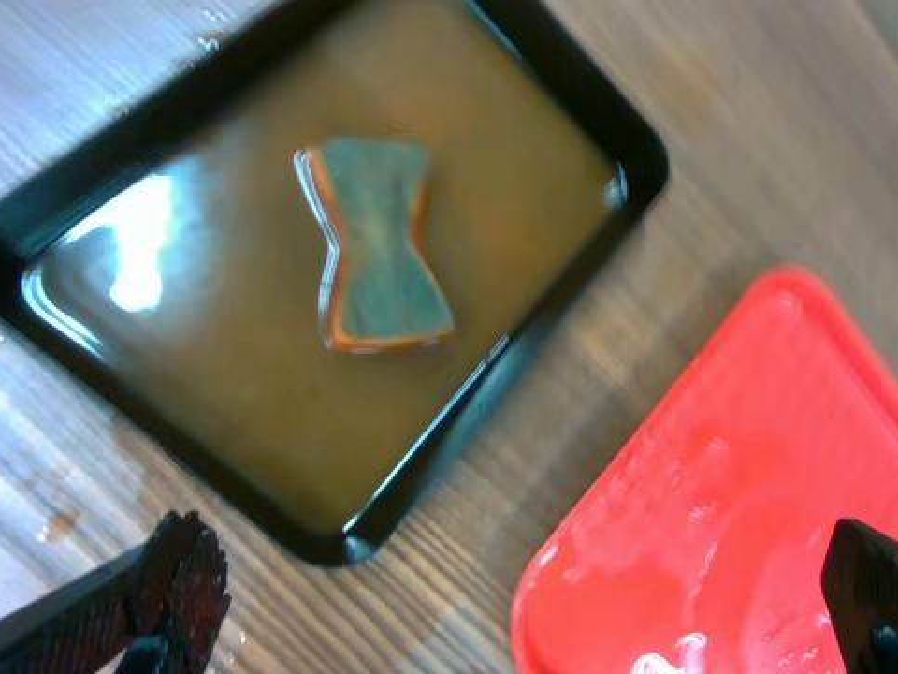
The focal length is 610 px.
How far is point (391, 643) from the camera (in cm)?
28.4
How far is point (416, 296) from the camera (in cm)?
27.3
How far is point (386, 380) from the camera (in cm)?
29.0
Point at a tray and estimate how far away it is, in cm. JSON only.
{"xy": [324, 485], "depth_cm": 27.4}
